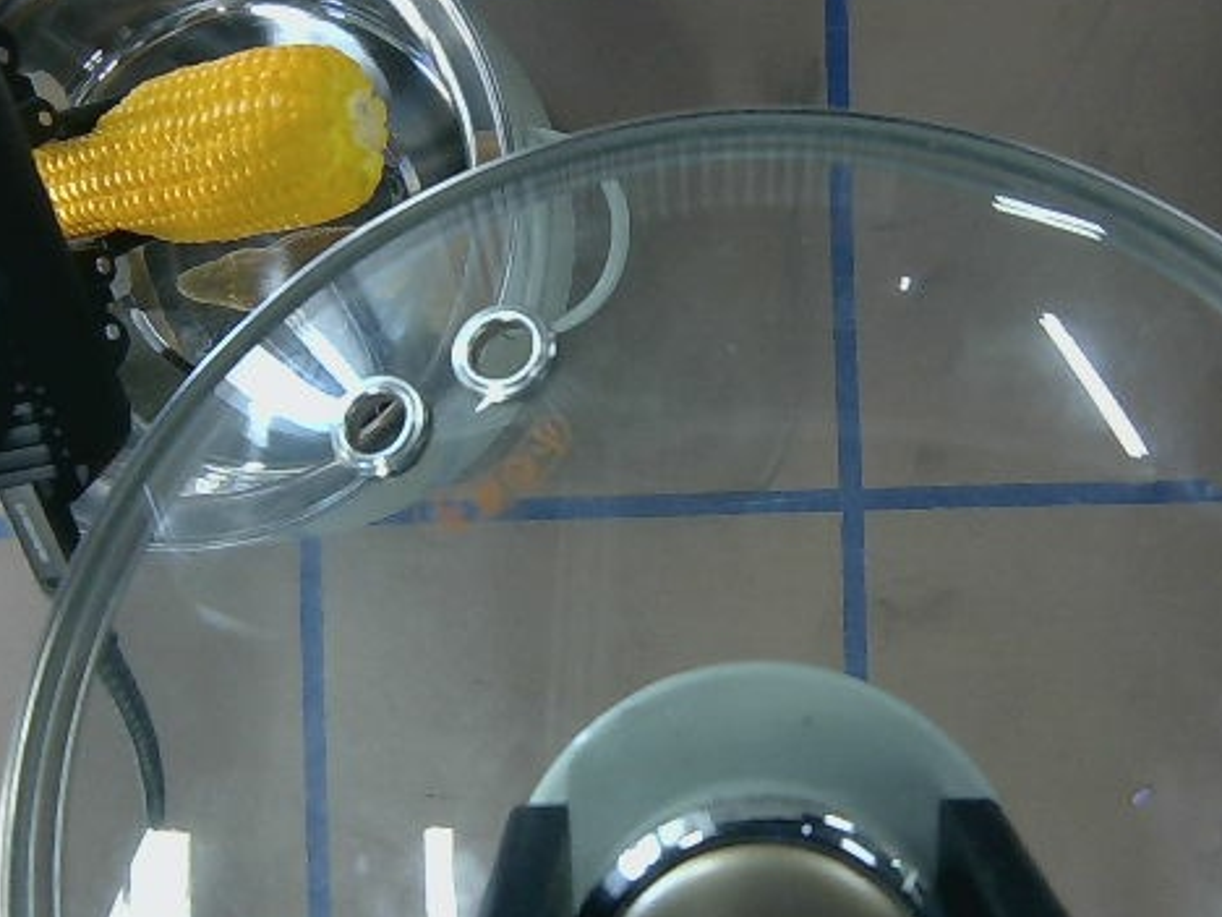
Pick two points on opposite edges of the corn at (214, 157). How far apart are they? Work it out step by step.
Real span ≈ 4.9 cm
Endpoints: (196, 66), (231, 237)
Span in pixels = √((231 - 196)² + (237 - 66)²) = 175 px
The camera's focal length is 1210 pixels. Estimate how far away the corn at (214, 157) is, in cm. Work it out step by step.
Depth = focal length × real span / span in pixels = 1210 × 4.9 / 175 = 33.9 cm
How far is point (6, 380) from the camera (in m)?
0.228
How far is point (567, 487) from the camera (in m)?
0.529
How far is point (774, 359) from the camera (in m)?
0.528
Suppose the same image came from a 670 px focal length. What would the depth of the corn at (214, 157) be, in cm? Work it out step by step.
Depth = focal length × real span / span in pixels = 670 × 4.9 / 175 = 18.8 cm
